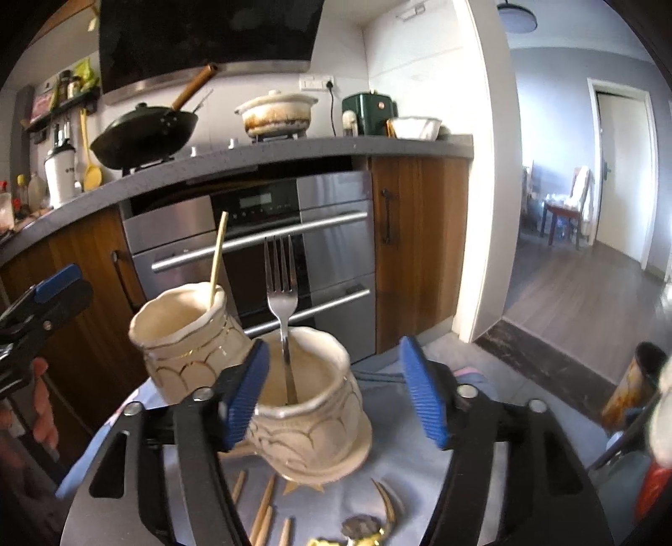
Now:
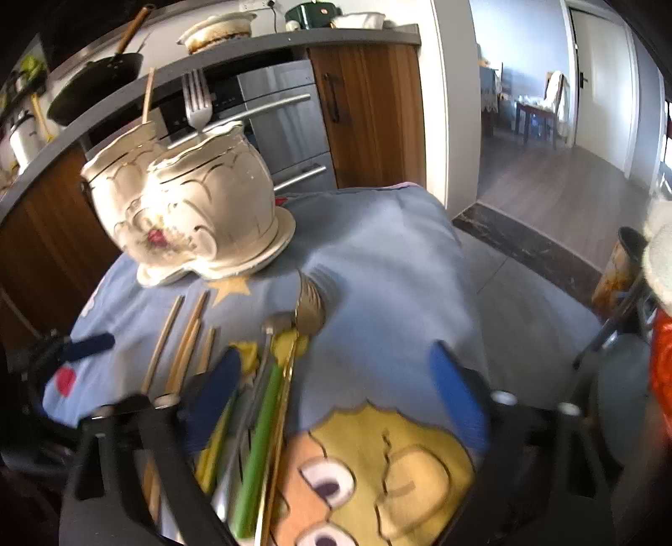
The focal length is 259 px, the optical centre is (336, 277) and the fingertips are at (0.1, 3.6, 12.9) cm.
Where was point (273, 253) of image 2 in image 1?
[353, 469]
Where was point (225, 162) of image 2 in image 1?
[333, 415]
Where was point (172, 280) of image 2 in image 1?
[237, 456]
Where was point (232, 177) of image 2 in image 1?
[339, 429]
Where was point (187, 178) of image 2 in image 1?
[292, 427]
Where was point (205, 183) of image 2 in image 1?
[310, 434]
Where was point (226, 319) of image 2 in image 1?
[301, 512]
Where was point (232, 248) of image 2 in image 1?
[315, 463]
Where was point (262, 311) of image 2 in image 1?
[339, 513]
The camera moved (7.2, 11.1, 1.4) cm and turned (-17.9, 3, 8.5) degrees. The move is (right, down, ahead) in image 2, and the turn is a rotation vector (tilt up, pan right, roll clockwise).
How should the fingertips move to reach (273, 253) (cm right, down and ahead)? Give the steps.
In image 1: (353, 469)
Lens distortion: too large to triangulate
Depth by eye ≈ 19.3 cm
Right of the camera = (x - centre x) × depth / focal length = (273 - 336) × 19.3 / 259 = -4.7 cm
Down from the camera = (y - centre y) × depth / focal length = (253 - 277) × 19.3 / 259 = -1.8 cm
Offset = (right, down, depth) - fingertips = (-4.7, -1.8, 19.3) - (0.1, 3.6, 12.9) = (-4.8, -5.4, 6.4) cm
If I closed now, would that point be between the fingertips? no
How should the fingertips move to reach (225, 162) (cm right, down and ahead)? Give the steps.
In image 1: (333, 415)
Lens distortion: too large to triangulate
Depth by eye ≈ 14.6 cm
Right of the camera ≈ -7.3 cm
Down from the camera ≈ -7.5 cm
Offset = (right, down, depth) - fingertips = (-7.3, -7.5, 14.6) - (0.1, 3.6, 12.9) = (-7.4, -11.1, 1.7) cm
If I closed now, would that point be between the fingertips? no
